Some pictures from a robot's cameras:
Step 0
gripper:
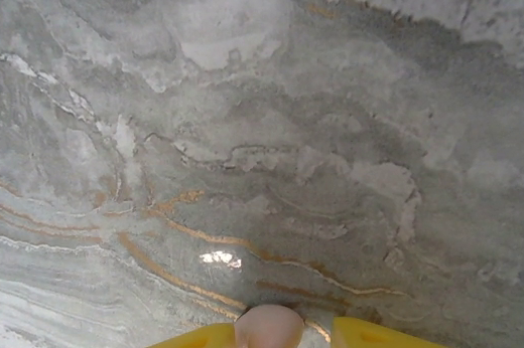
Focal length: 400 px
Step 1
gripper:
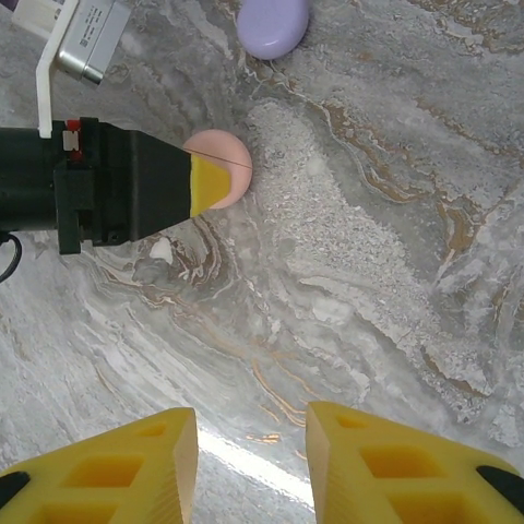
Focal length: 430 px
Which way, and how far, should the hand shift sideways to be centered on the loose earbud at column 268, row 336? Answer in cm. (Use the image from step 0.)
left by 0.3 centimetres
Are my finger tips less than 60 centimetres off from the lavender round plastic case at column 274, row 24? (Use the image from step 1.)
yes
